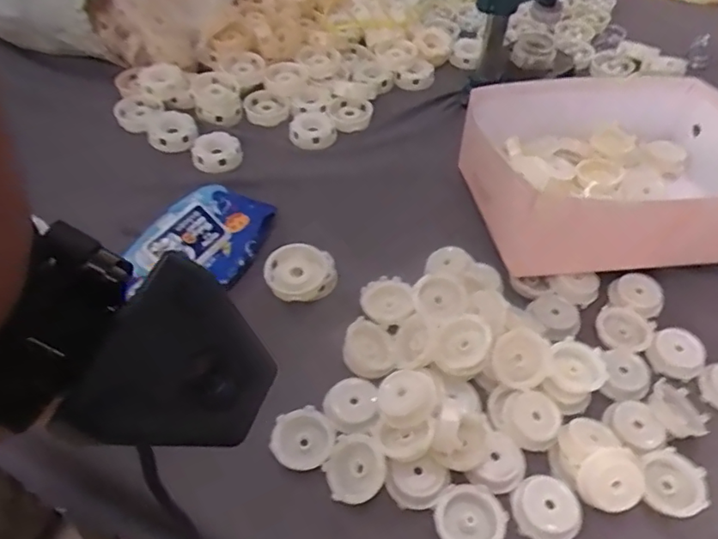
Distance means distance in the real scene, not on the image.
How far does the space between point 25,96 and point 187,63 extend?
21.8 cm

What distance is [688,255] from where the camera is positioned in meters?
0.599

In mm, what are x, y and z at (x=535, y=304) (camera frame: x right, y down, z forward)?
(185, 37, 593)

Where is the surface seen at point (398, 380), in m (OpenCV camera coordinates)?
(0.035, 0.098, 0.496)

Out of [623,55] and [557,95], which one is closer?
[557,95]

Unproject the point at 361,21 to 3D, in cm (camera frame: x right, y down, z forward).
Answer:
(0.3, -39.4, 89.6)

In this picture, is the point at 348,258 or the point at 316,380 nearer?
the point at 316,380

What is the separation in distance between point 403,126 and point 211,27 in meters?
0.306

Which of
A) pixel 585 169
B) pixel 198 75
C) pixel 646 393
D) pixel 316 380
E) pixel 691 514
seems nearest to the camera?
pixel 691 514

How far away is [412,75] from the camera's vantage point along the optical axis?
0.853 metres

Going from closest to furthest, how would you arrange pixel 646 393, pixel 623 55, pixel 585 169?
pixel 646 393 → pixel 585 169 → pixel 623 55

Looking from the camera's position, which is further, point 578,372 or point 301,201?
point 301,201

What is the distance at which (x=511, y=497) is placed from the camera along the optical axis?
1.545 ft

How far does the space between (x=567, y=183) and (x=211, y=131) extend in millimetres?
455

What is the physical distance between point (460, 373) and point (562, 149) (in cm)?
34.6

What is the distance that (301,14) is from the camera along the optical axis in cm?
89.5

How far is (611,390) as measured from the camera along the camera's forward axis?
53.1 cm

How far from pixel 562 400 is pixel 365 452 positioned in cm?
18.8

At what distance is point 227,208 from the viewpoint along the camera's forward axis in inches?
25.65

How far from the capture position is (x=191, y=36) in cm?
80.2

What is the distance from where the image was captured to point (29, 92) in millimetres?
741

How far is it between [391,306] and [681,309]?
0.311 m

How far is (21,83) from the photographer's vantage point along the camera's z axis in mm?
735
